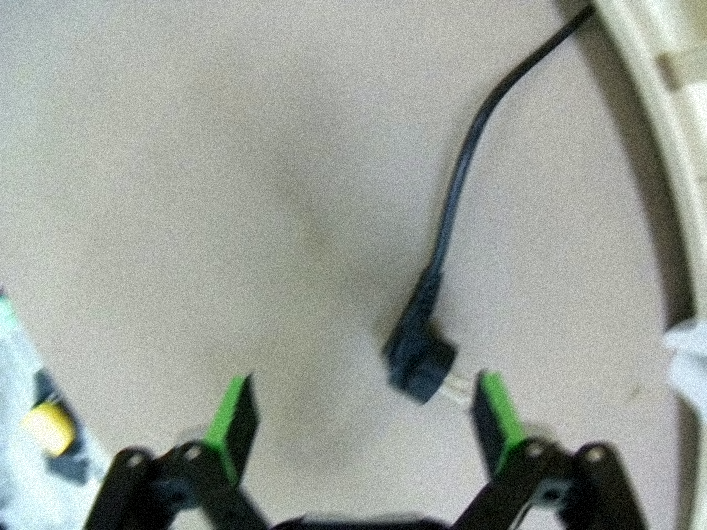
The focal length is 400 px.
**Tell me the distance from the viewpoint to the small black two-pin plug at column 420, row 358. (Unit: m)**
Around 0.196 m

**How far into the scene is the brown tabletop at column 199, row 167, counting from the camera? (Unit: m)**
Around 0.194 m

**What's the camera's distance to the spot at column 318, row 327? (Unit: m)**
Around 0.216 m

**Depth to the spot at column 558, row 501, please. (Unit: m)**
Around 0.086 m

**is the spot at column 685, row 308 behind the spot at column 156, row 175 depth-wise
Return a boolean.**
True

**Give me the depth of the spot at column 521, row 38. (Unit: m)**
Around 0.193 m

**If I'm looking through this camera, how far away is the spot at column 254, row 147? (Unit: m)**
Around 0.195 m

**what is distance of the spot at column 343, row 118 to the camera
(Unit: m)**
Around 0.196 m

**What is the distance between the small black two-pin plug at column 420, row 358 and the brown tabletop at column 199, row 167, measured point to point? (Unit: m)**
Around 0.150 m

